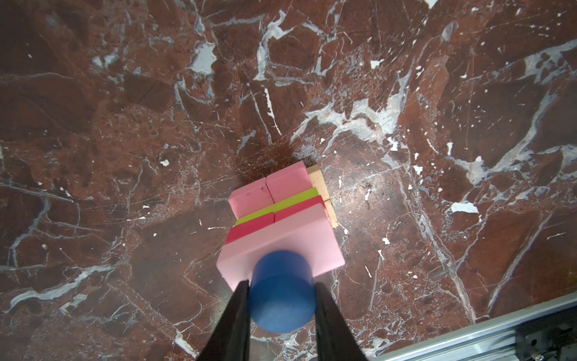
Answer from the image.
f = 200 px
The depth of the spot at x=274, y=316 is 3.3 in.
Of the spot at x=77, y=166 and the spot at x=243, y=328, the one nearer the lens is the spot at x=243, y=328.
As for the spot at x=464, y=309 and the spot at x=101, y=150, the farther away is the spot at x=464, y=309.
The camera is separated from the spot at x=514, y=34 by 5.6 in.
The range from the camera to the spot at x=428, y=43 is 5.5 in.
